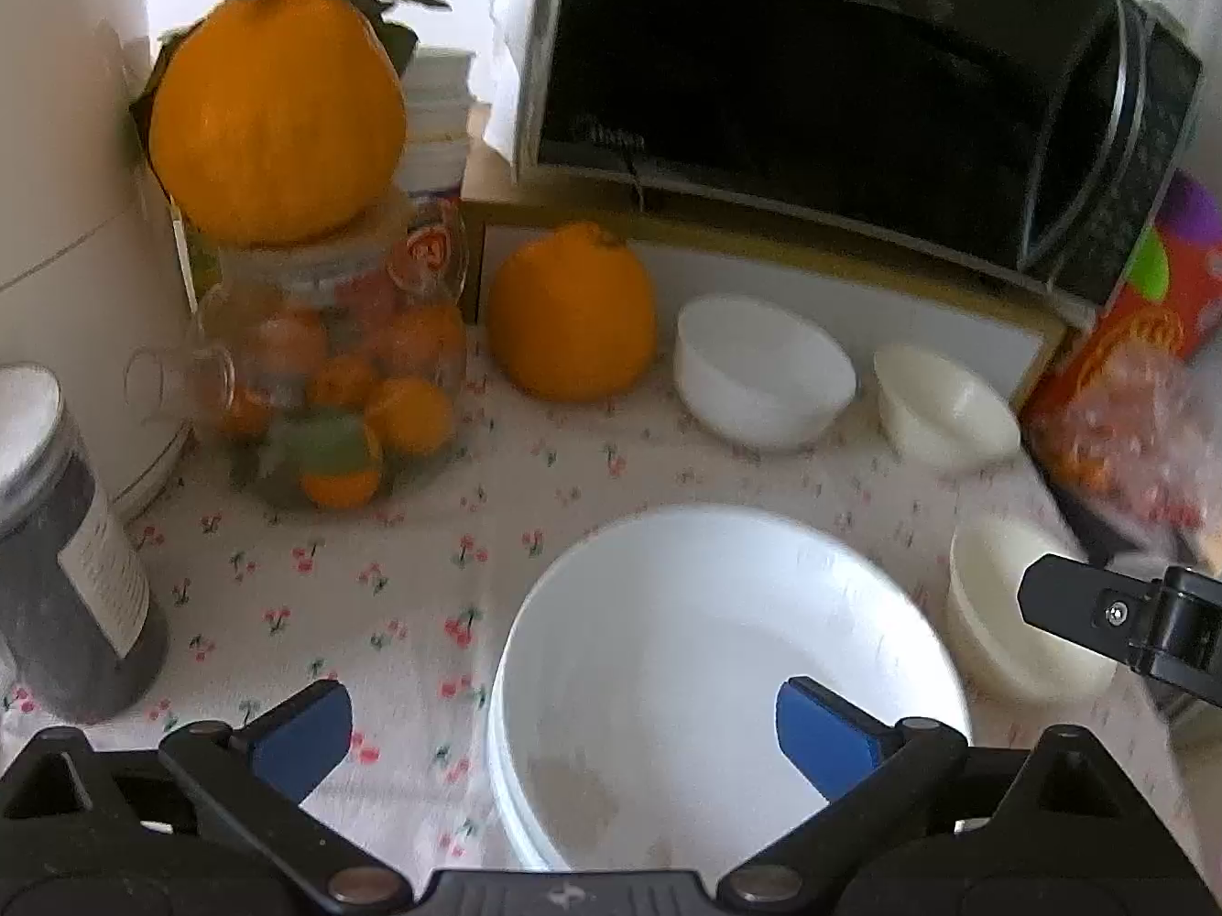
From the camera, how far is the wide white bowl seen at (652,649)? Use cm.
approximately 26.9 cm
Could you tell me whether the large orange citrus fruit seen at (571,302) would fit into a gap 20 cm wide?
yep
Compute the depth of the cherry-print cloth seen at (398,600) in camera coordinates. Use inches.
approximately 10.9 in
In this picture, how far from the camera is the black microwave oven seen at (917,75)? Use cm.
approximately 29.5 cm
